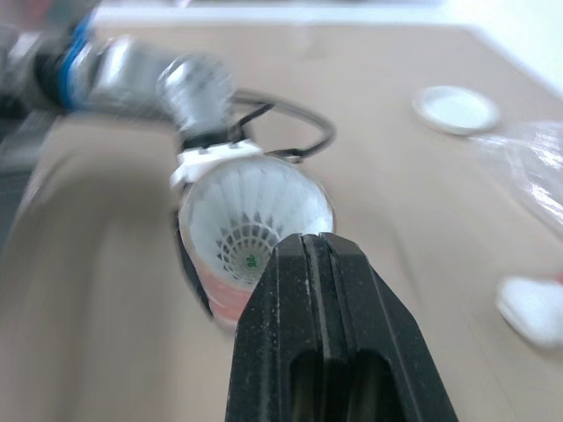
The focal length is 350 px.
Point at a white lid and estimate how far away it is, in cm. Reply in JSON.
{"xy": [456, 110], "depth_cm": 48.0}
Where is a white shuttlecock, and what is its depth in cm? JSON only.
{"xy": [529, 302], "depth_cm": 29.4}
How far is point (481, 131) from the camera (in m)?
0.456
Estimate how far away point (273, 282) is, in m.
0.069
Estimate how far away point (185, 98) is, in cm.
26.4
